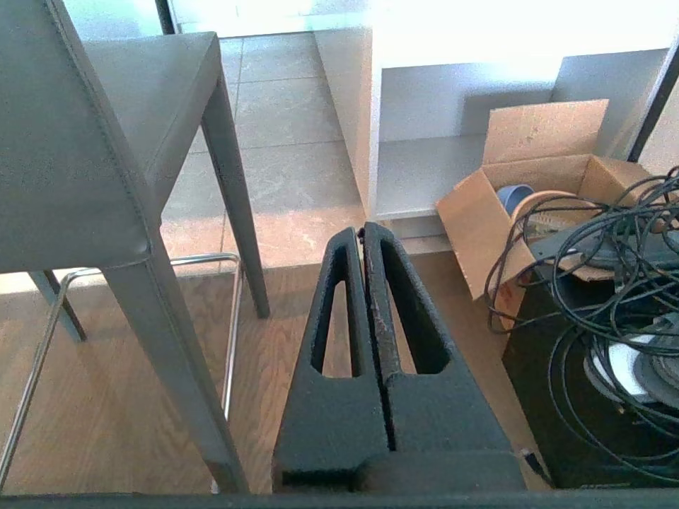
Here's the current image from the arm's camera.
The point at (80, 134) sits 25.3 cm from the camera.
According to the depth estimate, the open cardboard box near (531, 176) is 92.8 cm from the camera.
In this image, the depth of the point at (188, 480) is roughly 70.4 cm.
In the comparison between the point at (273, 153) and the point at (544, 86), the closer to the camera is the point at (544, 86).
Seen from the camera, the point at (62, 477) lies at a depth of 71.0 cm.
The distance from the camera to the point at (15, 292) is 99.8 cm.
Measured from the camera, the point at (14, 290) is 100.9 cm away.
